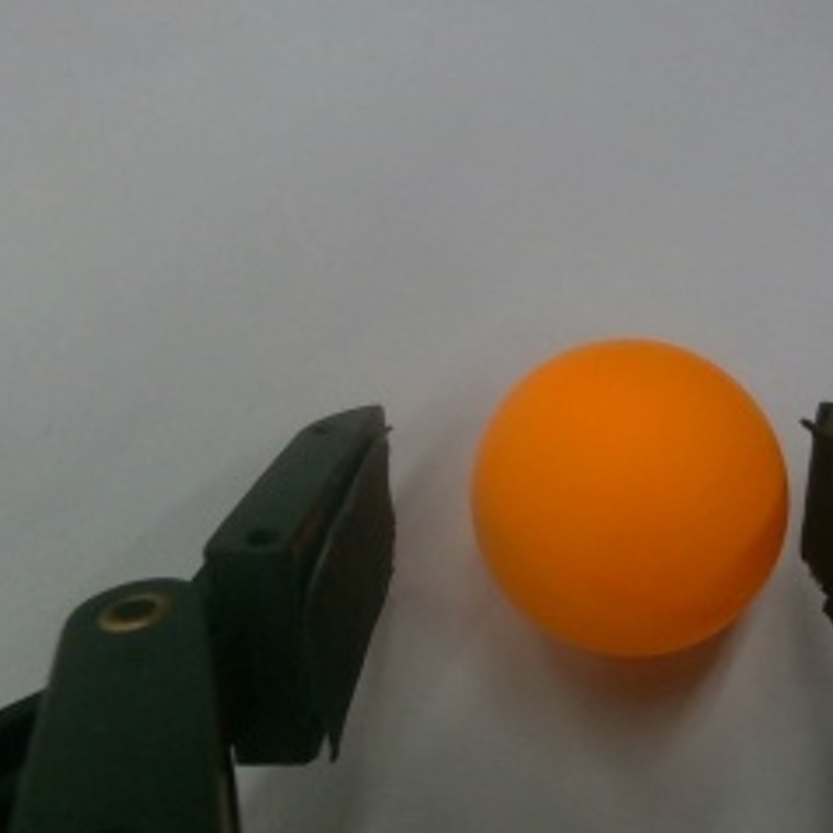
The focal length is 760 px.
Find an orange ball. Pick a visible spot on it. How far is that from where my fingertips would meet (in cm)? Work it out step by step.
Where the fingertips would meet: pixel (590, 463), depth ≈ 11.4 cm
Orange ball: pixel (635, 498), depth ≈ 8.2 cm
Ahead = object depth − fingertip depth = 8.2 − 11.4 = -3.2 cm
Right of the fingertips ≈ 0.2 cm
Down from the fingertips ≈ 0.2 cm
Total distance = √(ahead² + right² + down²) = √((-3.2)² + 0.2² + 0.2²) = 3.2 cm
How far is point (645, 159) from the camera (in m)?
0.168
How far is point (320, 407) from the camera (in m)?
0.121
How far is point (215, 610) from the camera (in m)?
0.064
